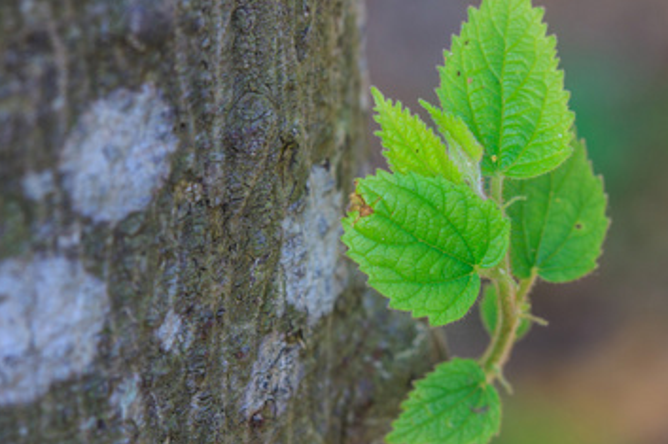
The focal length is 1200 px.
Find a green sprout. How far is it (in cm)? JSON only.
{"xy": [479, 210], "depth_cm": 25.9}
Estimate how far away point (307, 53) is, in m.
0.269
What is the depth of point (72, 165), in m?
0.223
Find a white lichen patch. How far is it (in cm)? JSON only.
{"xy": [315, 248], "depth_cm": 28.2}
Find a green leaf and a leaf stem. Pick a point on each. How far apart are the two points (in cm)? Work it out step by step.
Green leaf: pixel (509, 84), depth ~ 26.7 cm
Leaf stem: pixel (504, 305), depth ~ 28.4 cm
Gap across the image ~ 5.0 cm
Depth gap = 28.4 - 26.7 = 1.7 cm
Total distance = sqrt(gap across the image**2 + depth gap**2) = sqrt(5.0**2 + 1.7**2) = 5.3 cm
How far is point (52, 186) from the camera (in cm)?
22.2
